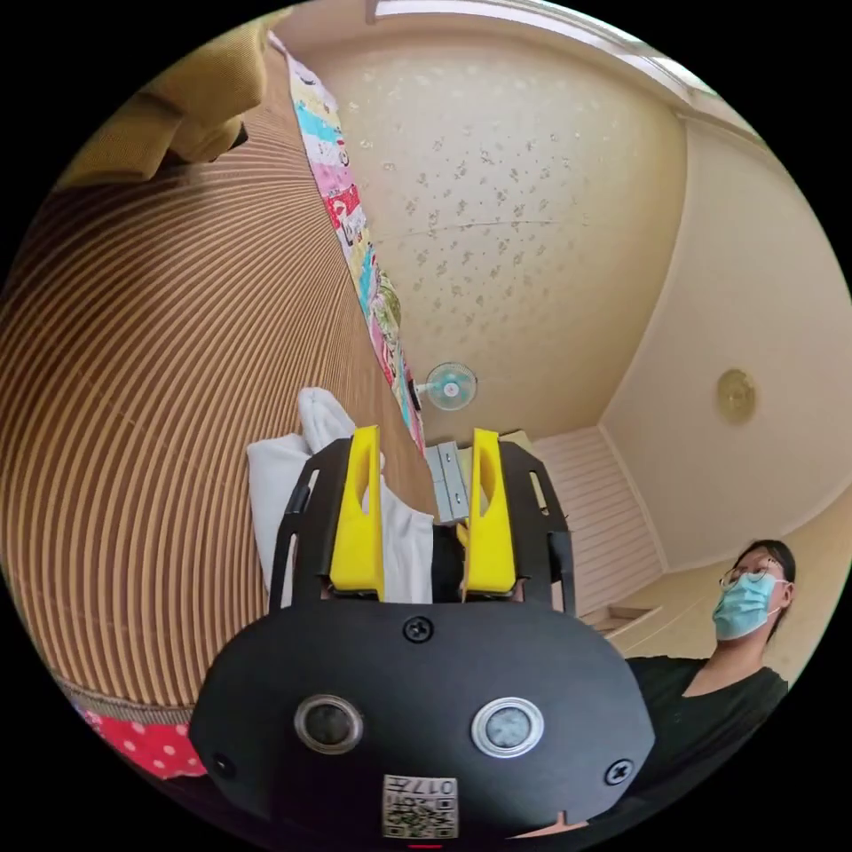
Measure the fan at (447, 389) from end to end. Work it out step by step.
True span ≈ 39.6 cm
Edge pixels: (433, 404), (469, 368)
Span in pixels = sqrt((469 - 433)^2 + (404 - 368)^2) = 51 px
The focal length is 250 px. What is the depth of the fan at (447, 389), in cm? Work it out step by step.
Depth = focal length * true span / span in pixels = 250 * 39.6 / 51 = 194.1 cm
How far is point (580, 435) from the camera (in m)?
3.40
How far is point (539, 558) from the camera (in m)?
0.07
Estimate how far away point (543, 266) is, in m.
1.48
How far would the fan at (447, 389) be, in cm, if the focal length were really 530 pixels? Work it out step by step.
Depth = focal length * true span / span in pixels = 530 * 39.6 / 51 = 411.5 cm
